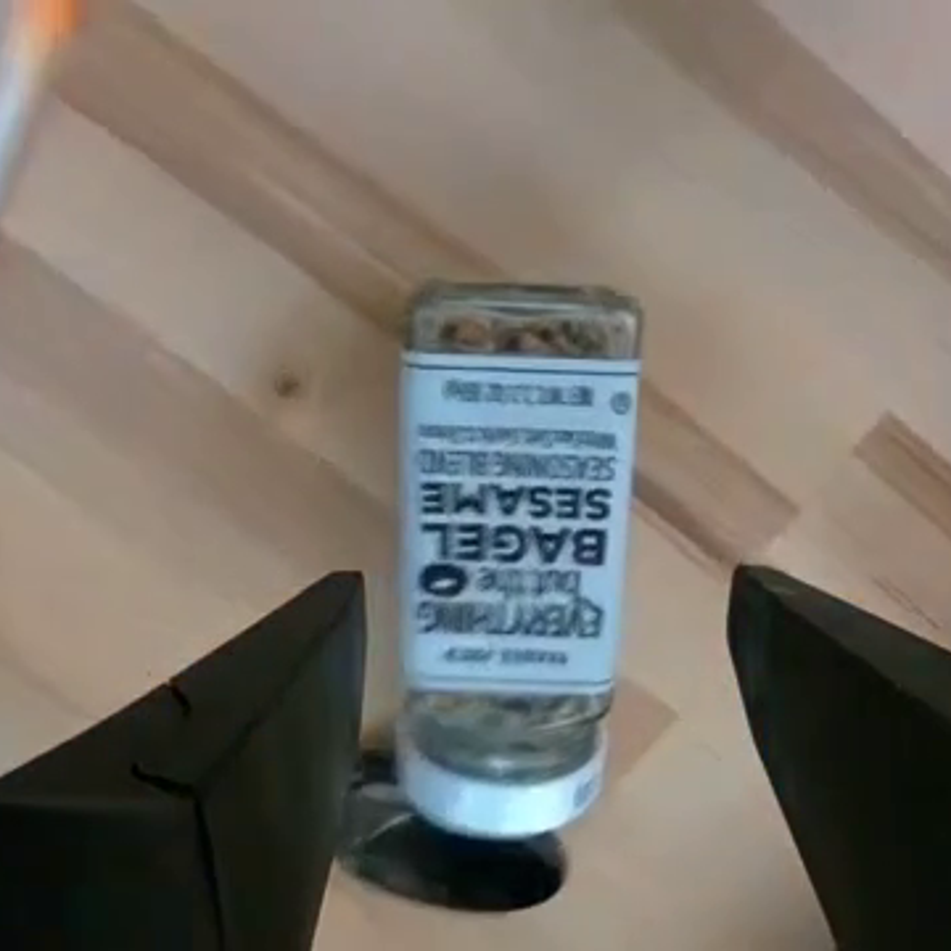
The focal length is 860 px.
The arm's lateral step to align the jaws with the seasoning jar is 5 millimeters to the left.
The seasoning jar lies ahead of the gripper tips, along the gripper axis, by 46 millimeters.
